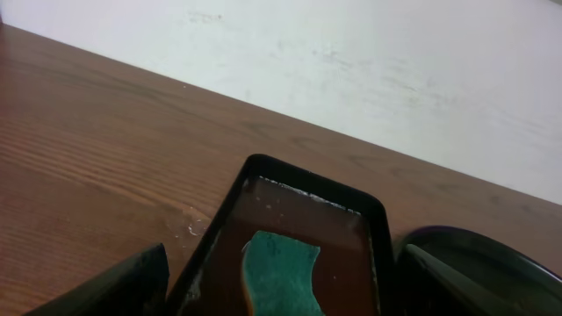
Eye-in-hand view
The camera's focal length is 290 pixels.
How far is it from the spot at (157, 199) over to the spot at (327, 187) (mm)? Approximately 204 mm
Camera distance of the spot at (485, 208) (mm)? Approximately 547 mm
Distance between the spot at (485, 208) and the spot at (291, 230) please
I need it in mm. Approximately 441 mm
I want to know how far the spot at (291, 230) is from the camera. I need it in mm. Approximately 326 mm
